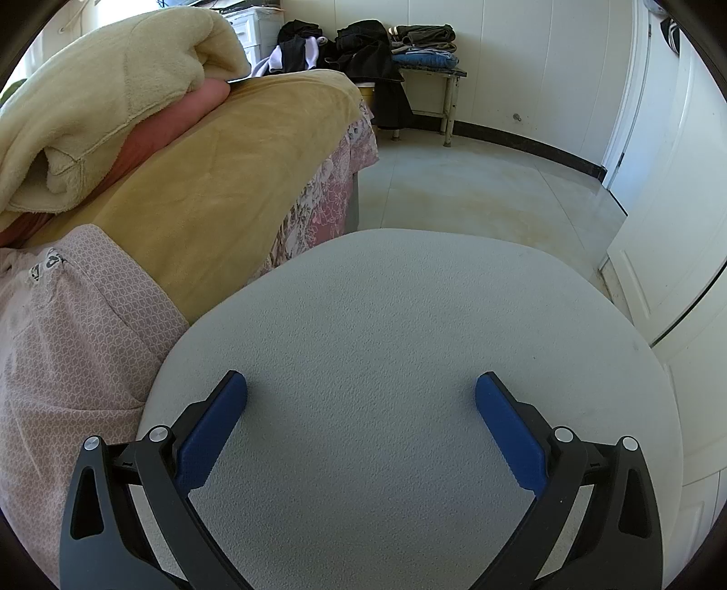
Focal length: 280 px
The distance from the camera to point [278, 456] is 0.094 m.
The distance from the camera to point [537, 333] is 0.125 m.
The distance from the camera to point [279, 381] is 0.115 m.
